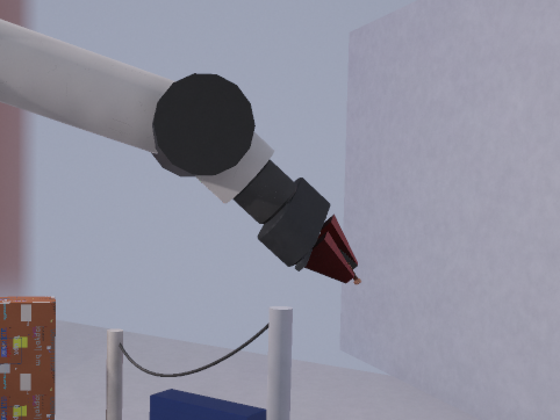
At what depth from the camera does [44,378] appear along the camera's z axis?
103.1 cm

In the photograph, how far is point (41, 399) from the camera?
3.381 feet

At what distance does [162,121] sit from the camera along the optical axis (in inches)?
26.78

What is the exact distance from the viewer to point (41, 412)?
103.1 cm

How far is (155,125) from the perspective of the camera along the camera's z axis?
679 mm
